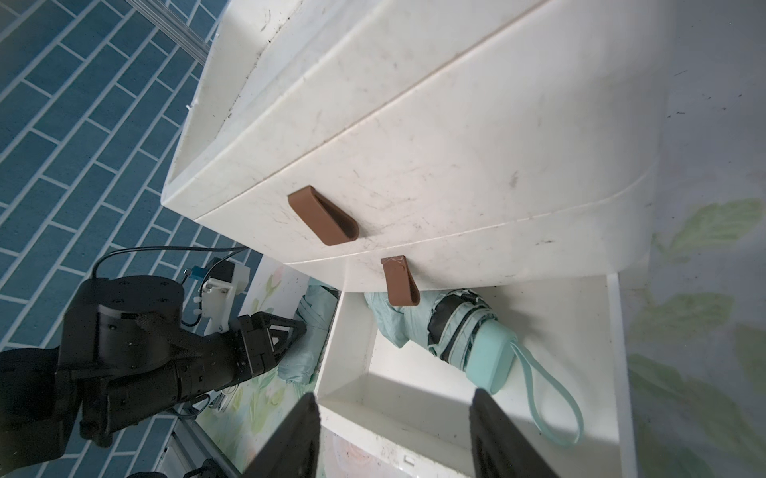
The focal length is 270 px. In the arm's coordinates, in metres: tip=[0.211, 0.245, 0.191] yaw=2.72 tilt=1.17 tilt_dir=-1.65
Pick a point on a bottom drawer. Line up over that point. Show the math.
Bottom drawer: pixel (392, 397)
Going straight down, the gripper lands at: (529, 424)
Gap right in the image ~ -0.135 m
Gap up in the image ~ 0.026 m
Image right, in the arm's axes = (cos(yaw), sin(yaw)) = (cos(2.72), sin(2.72)) = (-0.912, 0.409)
Image up, in the arm's axes = (-sin(yaw), cos(yaw)) = (-0.409, -0.912)
Move = gap right * image right + gap up * image up = -0.135 * (-0.912, 0.409) + 0.026 * (-0.409, -0.912) = (0.112, -0.079) m
New position = tip + move = (0.211, 0.245) + (0.112, -0.079) = (0.323, 0.166) m
Distance to move = sqrt(0.112**2 + (-0.079)**2) = 0.137 m
Lined up before the move (within 0.02 m)? 0.137 >= 0.02, so no
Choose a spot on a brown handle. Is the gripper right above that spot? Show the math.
Brown handle: pixel (333, 226)
Going straight down, the gripper lands at: (529, 424)
Gap right in the image ~ -0.025 m
Gap up in the image ~ 0.075 m
Image right, in the arm's axes = (cos(yaw), sin(yaw)) = (cos(2.72), sin(2.72)) = (-0.912, 0.409)
Image up, in the arm's axes = (-sin(yaw), cos(yaw)) = (-0.409, -0.912)
Move = gap right * image right + gap up * image up = -0.025 * (-0.912, 0.409) + 0.075 * (-0.409, -0.912) = (-0.008, -0.079) m
New position = tip + move = (0.211, 0.245) + (-0.008, -0.079) = (0.203, 0.166) m
Distance to move = sqrt((-0.008)**2 + (-0.079)**2) = 0.079 m
Lined up (within 0.02 m)? 0.079 >= 0.02, so no
